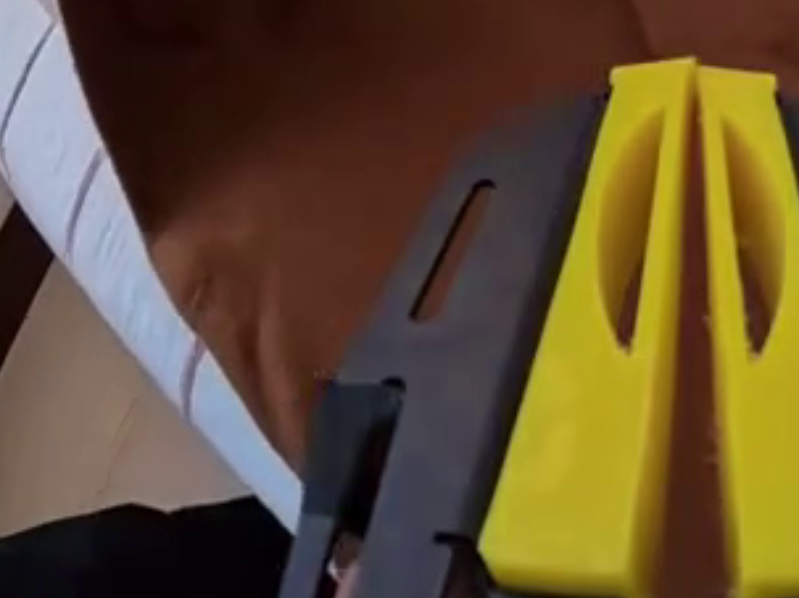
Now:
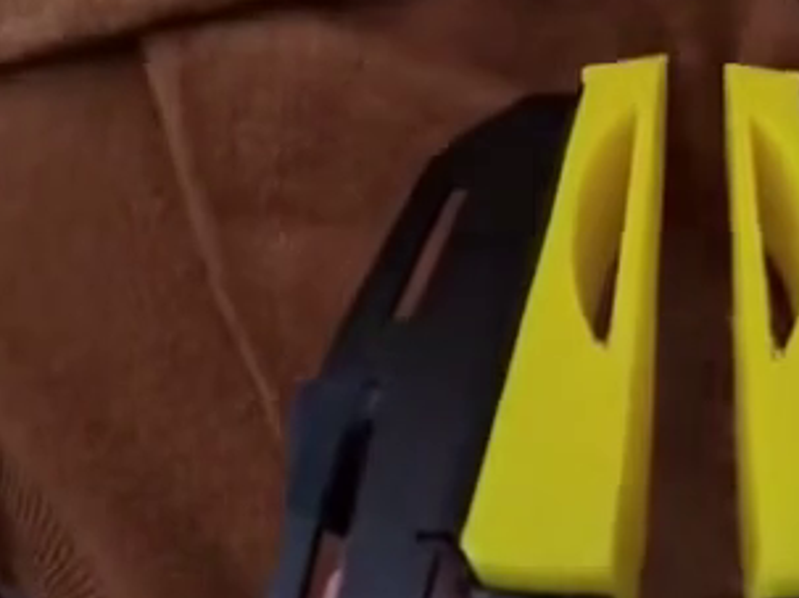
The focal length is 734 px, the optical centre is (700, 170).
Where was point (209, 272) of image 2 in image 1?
hidden
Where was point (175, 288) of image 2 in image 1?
hidden
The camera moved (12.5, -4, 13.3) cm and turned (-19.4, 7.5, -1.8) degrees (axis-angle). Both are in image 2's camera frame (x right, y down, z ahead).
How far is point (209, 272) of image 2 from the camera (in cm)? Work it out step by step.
Match in image 1: hidden, so can't triangulate
Depth ≈ 16.0 cm
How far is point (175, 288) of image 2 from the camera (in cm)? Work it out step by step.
Match in image 1: hidden, so can't triangulate
Depth ≈ 16.1 cm
